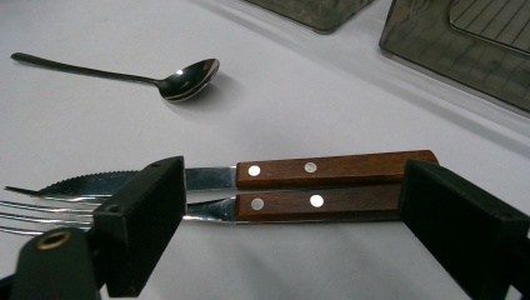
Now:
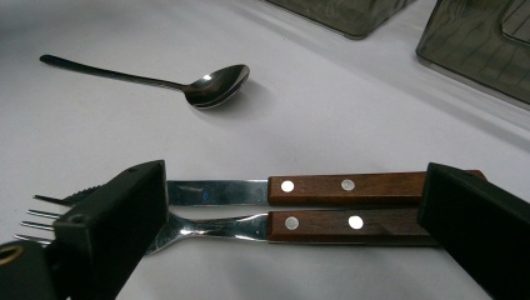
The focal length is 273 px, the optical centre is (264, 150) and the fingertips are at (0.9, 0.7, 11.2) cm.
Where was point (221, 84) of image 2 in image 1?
[193, 77]
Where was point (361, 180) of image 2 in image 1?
[323, 163]
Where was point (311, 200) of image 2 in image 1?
[276, 182]
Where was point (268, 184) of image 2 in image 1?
[236, 169]
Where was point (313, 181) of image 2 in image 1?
[278, 165]
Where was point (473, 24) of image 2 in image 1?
[430, 17]
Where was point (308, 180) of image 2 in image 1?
[273, 164]
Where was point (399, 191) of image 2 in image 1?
[357, 172]
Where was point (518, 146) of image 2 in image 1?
[467, 129]
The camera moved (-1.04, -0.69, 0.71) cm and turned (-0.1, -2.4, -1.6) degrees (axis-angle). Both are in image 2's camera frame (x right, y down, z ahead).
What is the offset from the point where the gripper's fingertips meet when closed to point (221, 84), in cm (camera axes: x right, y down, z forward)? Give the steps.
Match in image 1: (193, 77)
Lens distortion: small
Corrected for the turn = (193, 77) rotated by (0.1, 2.4, 1.6) degrees = (207, 75)
Shift in x = 207 - 221 = -14 px
Pixels from centre = 207 - 264 = -57 px
Depth = (focal length * move right - pixels from centre * move ahead) / shift = (273 * (-1.04) - (-57) * 0.71) / (-14) = (-283.92 - (-40.47)) / (-14) = -243.45 / (-14) = 17.4 cm
Right of the camera = (x - centre x) * depth / focal length = (221 - 264) * 17.4 / 273 = -2.7 cm
Down from the camera = (y - centre y) * depth / focal length = (84 - 150) * 17.4 / 273 = -4.2 cm
From the fingertips = (right, down, depth) - fingertips = (-2.7, -4.2, 17.4) - (0.9, 0.7, 11.2) = (-3.6, -4.9, 6.2) cm
Would the fingertips close on that exact spot? no
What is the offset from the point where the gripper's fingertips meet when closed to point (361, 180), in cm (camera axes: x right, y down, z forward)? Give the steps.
Match in image 1: (323, 163)
Lens distortion: small
Corrected for the turn = (323, 163) rotated by (0.1, 2.4, 1.6) degrees = (335, 164)
Shift in x = 335 - 361 = -26 px
Pixels from centre = 335 - 264 = 71 px
Depth = (focal length * move right - pixels from centre * move ahead) / shift = (273 * (-1.04) - 71 * 0.71) / (-26) = (-283.92 - 50.41) / (-26) = -334.33 / (-26) = 12.9 cm
Right of the camera = (x - centre x) * depth / focal length = (361 - 264) * 12.9 / 273 = 4.6 cm
Down from the camera = (y - centre y) * depth / focal length = (180 - 150) * 12.9 / 273 = 1.4 cm
From the fingertips = (right, down, depth) - fingertips = (4.6, 1.4, 12.9) - (0.9, 0.7, 11.2) = (3.7, 0.7, 1.7) cm
Would the fingertips close on that exact spot? maybe
